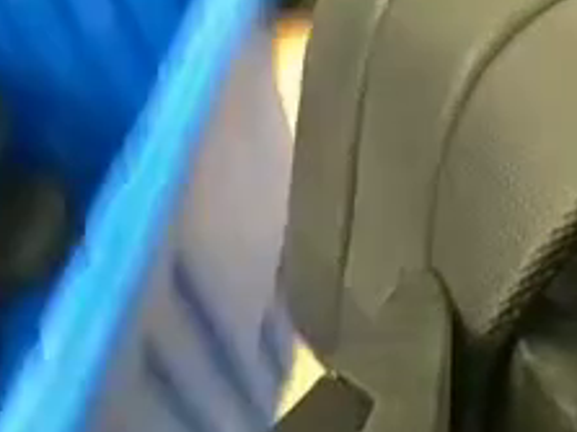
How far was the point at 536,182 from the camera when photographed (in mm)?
88

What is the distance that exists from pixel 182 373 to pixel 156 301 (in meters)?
0.035

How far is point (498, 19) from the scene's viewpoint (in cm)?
10.4

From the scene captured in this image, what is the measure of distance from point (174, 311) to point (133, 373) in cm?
2.8

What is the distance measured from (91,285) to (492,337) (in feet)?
0.488

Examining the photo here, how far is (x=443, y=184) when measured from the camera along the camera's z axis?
0.340ft

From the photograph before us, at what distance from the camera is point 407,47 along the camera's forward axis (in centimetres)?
11.9

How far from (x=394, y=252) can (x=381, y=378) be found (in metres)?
0.044

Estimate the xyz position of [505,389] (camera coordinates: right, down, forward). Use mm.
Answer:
(22, 17, 82)

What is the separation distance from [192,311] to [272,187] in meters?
0.082

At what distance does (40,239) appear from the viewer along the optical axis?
0.438 meters

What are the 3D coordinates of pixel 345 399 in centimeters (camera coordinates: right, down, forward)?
(0.5, 1.5, 7.1)

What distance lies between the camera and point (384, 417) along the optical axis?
67 millimetres

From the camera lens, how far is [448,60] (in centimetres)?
10.9

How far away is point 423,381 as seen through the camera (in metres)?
0.074

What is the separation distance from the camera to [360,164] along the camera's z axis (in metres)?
0.128

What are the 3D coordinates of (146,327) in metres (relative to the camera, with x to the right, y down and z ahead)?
(-0.039, 0.031, 0.244)
